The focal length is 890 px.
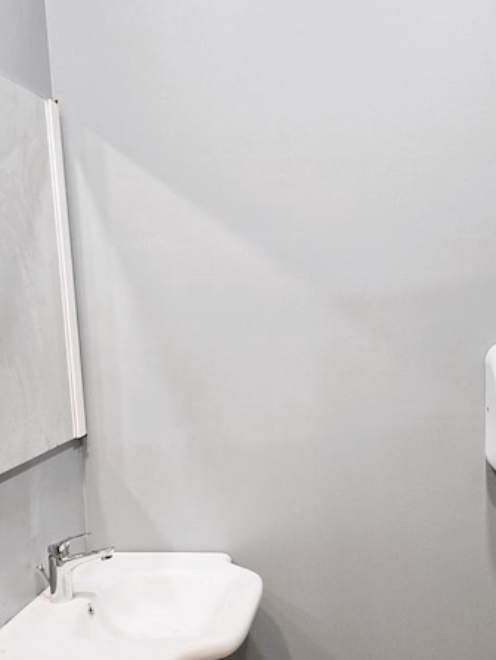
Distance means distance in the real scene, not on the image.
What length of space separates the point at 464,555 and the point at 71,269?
1183mm

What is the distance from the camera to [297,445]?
2.15 meters

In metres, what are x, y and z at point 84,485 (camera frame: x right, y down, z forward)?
(-0.41, 0.39, 2.23)

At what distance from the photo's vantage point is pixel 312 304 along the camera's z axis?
2.14 meters

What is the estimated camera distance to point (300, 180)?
2.13m

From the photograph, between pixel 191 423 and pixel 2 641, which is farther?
pixel 191 423

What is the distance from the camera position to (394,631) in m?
2.12

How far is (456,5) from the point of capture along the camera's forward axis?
82.0 inches

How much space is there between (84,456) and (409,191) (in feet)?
3.36

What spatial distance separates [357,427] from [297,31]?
94 cm

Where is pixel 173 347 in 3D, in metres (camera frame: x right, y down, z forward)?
(-0.18, 0.05, 2.18)

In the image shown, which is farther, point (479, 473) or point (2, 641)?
point (479, 473)

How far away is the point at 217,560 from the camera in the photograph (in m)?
2.13

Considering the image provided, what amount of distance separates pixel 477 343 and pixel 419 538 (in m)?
0.50

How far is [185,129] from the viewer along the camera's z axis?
2.17m

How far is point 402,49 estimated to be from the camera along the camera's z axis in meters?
2.10

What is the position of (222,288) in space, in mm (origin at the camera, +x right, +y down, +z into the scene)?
(-60, -97, 2164)

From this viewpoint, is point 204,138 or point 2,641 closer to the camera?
point 2,641

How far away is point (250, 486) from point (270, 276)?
1.68 ft

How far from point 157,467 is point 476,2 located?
4.35ft

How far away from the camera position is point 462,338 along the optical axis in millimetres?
2095
